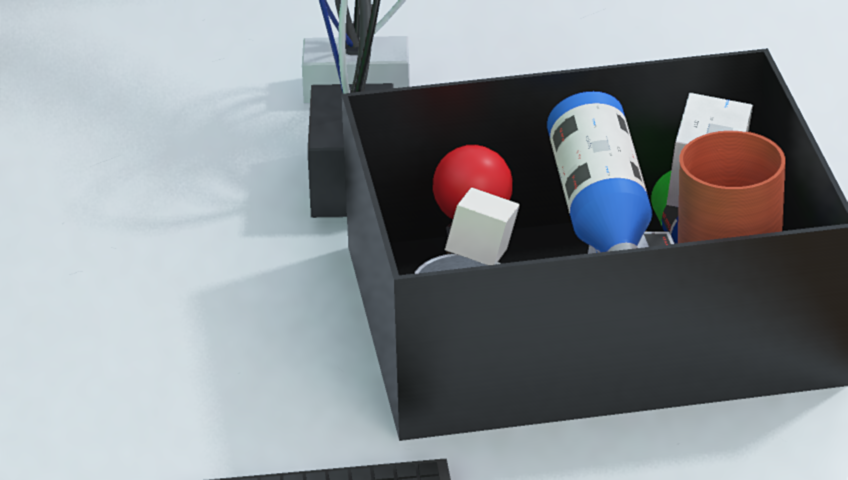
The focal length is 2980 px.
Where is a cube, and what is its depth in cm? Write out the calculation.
Location: (482, 227)
Edges: (471, 258), (492, 195)
Size in the image = sqrt((492 - 471)^2 + (258 - 195)^2) = 66 px
Physical size: about 5.9 cm
Depth = focal length * physical size / size in the image = 2980 * 5.9 / 66 = 266.4 cm
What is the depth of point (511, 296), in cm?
249.9
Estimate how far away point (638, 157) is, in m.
2.802
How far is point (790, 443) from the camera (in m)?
2.550
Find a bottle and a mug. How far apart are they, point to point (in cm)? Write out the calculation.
Bottle: at (599, 171), depth: about 259.5 cm
Mug: at (730, 186), depth: about 262.5 cm
Offset across the image: about 11.8 cm
Depth offset = 262.5 - 259.5 = 3.0 cm
Straight-line distance = sqrt(offset across the image^2 + depth offset^2) = sqrt(11.8^2 + 3.0^2) = 12.2 cm
